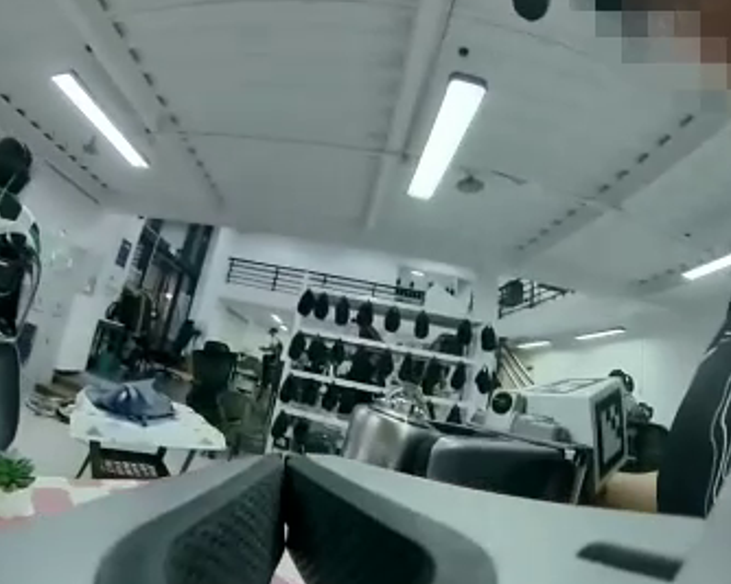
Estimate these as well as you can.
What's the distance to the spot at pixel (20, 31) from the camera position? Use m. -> 1.160 meters
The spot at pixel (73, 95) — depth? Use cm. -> 148.5 centimeters
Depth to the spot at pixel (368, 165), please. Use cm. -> 286.9 centimeters
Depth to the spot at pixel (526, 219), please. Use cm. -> 338.5 centimeters
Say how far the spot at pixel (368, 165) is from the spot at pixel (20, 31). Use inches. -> 120.3 inches
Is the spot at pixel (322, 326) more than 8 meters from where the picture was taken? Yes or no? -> no
